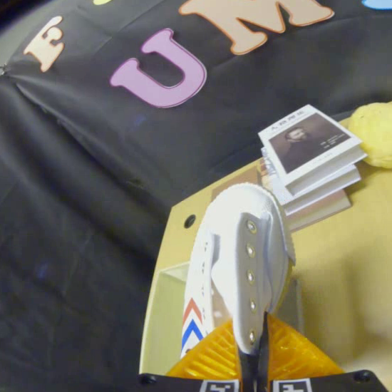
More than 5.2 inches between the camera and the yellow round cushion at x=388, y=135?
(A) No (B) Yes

B

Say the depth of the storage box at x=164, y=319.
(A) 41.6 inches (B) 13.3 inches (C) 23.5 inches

B

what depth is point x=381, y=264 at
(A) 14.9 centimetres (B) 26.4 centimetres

B

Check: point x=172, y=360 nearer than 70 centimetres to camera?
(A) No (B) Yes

B

